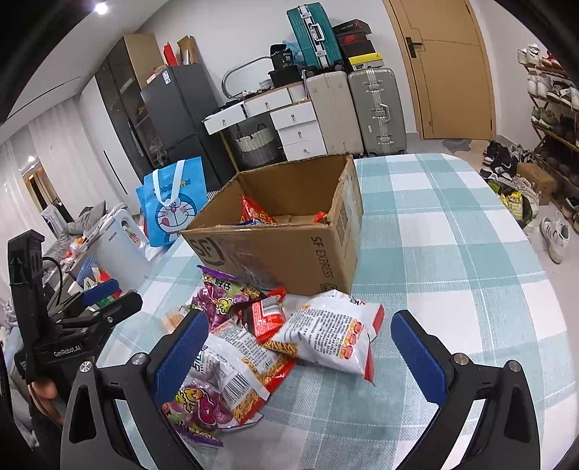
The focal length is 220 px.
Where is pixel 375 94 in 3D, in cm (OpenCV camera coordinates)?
(62.0, -128.7, 142.6)

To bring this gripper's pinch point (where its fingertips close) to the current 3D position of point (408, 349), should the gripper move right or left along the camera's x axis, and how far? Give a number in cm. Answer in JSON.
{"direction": "right", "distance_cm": 4.9}

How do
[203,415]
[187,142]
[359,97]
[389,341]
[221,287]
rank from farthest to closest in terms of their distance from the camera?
1. [187,142]
2. [359,97]
3. [221,287]
4. [389,341]
5. [203,415]

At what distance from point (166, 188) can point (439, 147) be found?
2.601 m

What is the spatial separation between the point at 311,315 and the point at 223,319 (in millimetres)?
120

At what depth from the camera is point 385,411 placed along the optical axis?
0.473ft

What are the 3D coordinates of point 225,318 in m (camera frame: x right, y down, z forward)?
(-0.088, 0.081, 0.244)

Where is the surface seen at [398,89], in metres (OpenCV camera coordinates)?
(1.181, -1.935, 1.940)

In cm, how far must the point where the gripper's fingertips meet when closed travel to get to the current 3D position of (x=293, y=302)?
14.1

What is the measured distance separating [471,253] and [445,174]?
9.91 inches

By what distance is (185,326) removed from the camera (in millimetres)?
88

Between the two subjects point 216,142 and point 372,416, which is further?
point 216,142

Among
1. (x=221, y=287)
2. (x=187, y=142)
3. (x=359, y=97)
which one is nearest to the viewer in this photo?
(x=221, y=287)

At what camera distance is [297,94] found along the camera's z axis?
160.6 cm

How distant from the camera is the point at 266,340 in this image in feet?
0.622

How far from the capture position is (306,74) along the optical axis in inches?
57.59

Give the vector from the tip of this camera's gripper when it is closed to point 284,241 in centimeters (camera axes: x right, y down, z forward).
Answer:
(-1.6, -4.5, 7.8)

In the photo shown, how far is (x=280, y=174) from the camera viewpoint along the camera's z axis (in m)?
0.347

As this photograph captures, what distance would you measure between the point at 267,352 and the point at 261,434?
87mm

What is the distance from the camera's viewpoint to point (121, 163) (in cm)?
221.6

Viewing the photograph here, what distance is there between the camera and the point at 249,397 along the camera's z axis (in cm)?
15.8

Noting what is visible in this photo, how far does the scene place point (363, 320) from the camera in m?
0.172

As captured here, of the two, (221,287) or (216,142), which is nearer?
(221,287)

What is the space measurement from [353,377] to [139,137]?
3242 mm

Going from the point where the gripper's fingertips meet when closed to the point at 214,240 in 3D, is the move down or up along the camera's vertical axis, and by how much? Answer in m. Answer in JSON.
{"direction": "up", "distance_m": 0.048}

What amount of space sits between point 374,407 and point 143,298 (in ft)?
1.514
